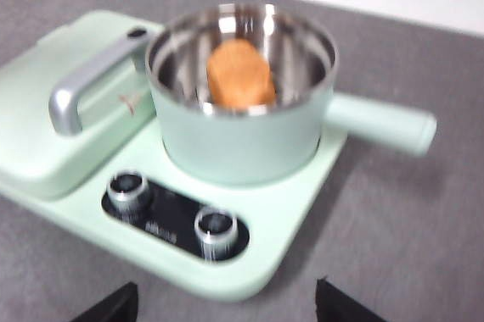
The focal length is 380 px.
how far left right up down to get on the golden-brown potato 0.011 metres right, then 0.056 metres up
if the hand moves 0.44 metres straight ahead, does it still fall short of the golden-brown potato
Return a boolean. False
